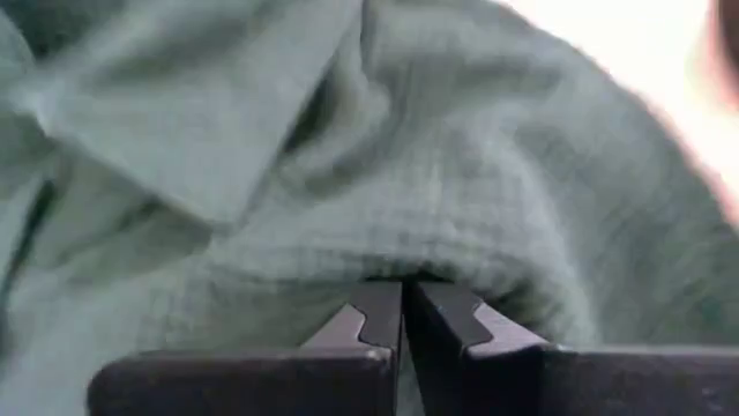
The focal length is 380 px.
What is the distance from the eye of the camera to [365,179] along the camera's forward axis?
10.5 centimetres

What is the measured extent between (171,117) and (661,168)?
0.478 ft

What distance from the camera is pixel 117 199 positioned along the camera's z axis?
11.2 cm

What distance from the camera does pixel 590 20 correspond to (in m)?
0.126

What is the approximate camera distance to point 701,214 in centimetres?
10.6

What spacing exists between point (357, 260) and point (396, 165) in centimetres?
3.0

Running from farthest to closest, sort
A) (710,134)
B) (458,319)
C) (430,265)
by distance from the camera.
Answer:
(710,134), (430,265), (458,319)

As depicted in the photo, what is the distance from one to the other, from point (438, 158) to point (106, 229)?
0.101 m

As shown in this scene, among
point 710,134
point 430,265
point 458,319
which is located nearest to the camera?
point 458,319

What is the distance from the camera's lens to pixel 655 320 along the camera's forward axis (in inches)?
4.14

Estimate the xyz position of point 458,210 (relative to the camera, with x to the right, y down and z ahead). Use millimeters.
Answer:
(23, 1, 96)

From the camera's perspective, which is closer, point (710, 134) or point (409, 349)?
point (409, 349)

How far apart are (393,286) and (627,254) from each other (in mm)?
76

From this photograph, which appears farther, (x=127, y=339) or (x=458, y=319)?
(x=127, y=339)

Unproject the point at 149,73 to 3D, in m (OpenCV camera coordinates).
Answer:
(-0.066, -0.040, 0.111)

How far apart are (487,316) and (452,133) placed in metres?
0.057

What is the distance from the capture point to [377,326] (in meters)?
0.063

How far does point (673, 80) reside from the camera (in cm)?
12.3

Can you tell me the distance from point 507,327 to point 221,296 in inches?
2.86

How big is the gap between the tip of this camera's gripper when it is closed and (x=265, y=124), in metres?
0.060

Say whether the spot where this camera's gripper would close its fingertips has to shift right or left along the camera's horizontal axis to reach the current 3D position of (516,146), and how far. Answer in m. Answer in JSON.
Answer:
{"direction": "right", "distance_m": 0.032}

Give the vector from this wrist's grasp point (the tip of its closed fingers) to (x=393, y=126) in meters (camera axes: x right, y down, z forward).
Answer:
(-0.003, -0.043, 0.002)

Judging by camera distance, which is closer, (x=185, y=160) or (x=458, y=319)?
(x=458, y=319)

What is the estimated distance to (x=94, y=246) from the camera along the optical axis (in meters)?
0.113

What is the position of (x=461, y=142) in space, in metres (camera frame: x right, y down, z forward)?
(0.026, -0.019, 0.105)

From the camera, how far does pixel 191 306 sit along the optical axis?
0.101 metres
